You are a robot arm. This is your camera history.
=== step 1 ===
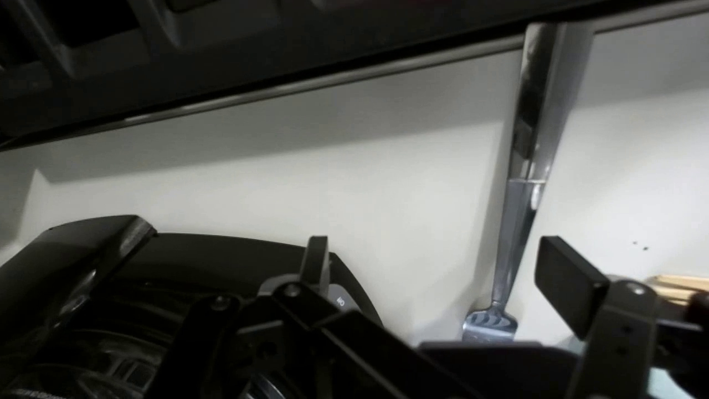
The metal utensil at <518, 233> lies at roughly 6.6 inches from the camera.
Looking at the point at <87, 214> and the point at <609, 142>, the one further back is the point at <87, 214>.
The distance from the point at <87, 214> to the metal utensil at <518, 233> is 10.0 inches.
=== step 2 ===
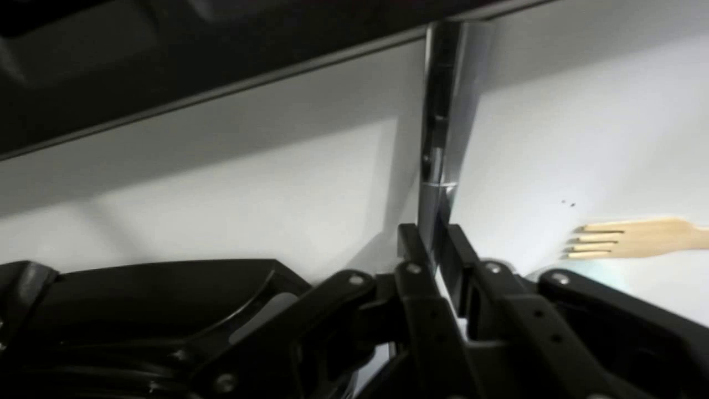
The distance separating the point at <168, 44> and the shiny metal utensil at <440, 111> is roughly 3.2 inches.
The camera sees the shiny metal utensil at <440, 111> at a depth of 5.2 inches.
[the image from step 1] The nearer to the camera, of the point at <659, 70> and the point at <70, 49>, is the point at <659, 70>.
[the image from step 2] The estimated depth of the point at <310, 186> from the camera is 6.7 inches.
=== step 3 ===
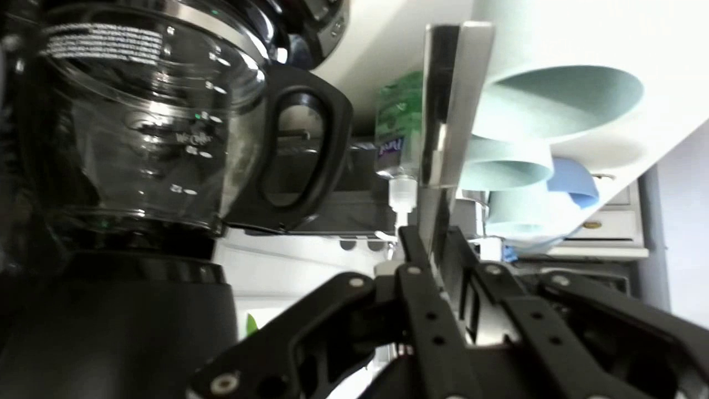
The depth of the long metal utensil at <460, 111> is 5.1 inches.
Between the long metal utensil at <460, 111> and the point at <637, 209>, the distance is 74.7 inches.
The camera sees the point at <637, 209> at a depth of 65.6 inches.
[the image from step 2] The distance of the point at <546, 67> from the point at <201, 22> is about 4.2 inches.
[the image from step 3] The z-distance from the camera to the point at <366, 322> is 4.7 inches.
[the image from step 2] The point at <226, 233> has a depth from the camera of 7.5 inches.
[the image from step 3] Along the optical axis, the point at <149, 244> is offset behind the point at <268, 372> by 5.5 inches.
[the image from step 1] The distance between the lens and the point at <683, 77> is 5.1 inches.
